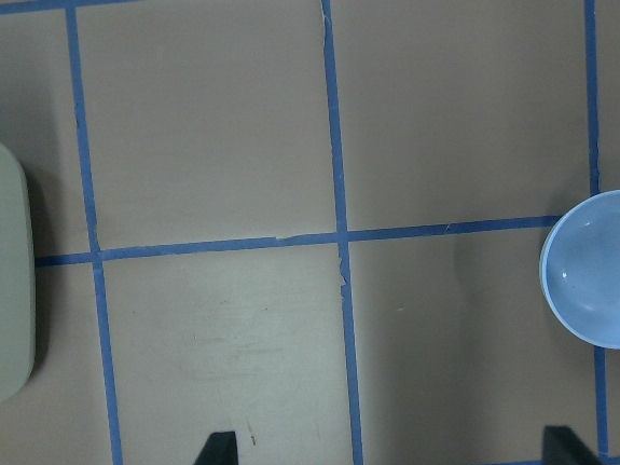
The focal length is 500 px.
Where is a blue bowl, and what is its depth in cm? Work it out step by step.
Location: (615, 263)
Endpoints: (615, 191), (615, 347)
Span in pixels = 347 - 191 = 156 px
True span ≈ 13.3 cm
Distance from the camera = focal length * true span / span in pixels = 500 * 13.3 / 156 = 42.6 cm
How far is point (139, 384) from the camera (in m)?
0.494
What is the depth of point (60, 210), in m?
0.483
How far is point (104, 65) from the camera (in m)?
0.472
